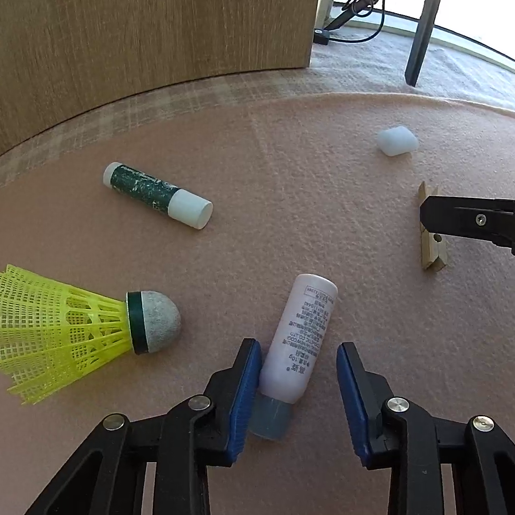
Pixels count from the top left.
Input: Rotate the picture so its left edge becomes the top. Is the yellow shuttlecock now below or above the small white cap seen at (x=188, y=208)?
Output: above
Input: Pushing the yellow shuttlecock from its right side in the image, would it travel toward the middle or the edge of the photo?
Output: the edge
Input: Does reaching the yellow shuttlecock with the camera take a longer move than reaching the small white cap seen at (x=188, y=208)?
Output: no
